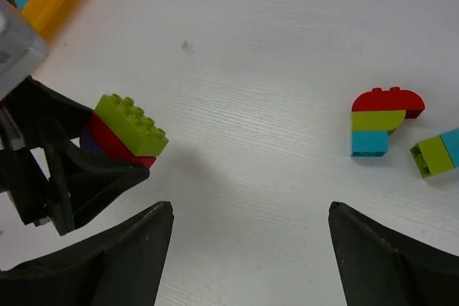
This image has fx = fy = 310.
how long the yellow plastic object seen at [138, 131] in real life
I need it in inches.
2.7 inches
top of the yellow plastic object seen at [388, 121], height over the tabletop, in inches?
1.2 inches
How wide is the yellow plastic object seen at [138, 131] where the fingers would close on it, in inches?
1.3 inches
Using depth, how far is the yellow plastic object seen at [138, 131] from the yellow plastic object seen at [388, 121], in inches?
8.6 inches
